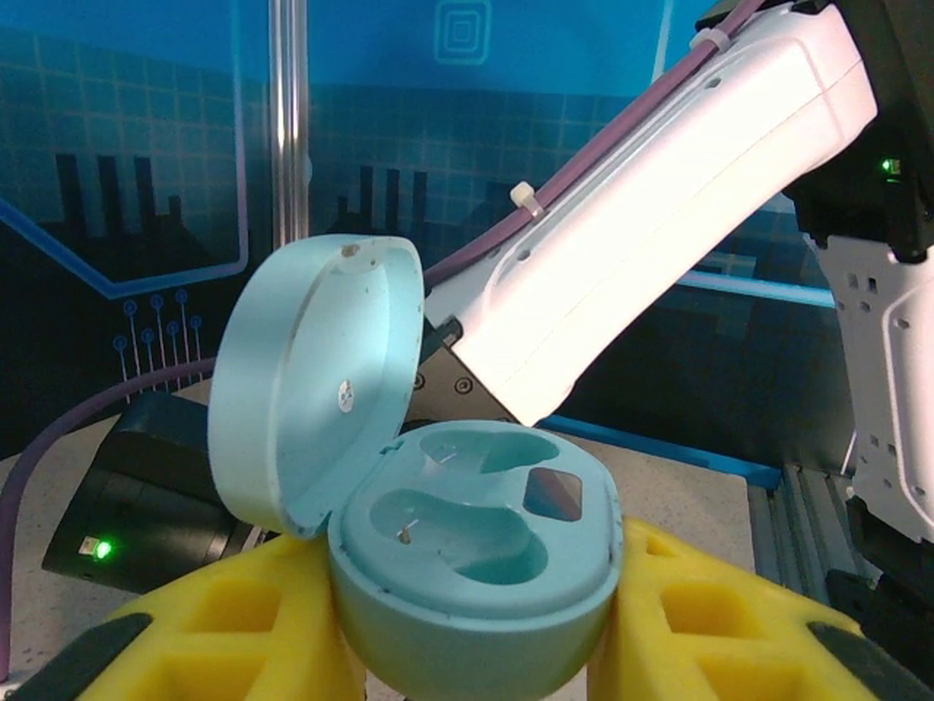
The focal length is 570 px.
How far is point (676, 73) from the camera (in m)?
0.227
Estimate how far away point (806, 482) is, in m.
0.640
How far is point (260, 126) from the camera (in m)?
0.796
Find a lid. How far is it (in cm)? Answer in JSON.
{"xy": [315, 368], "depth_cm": 8.6}
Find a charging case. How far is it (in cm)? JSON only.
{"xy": [475, 532], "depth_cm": 7.7}
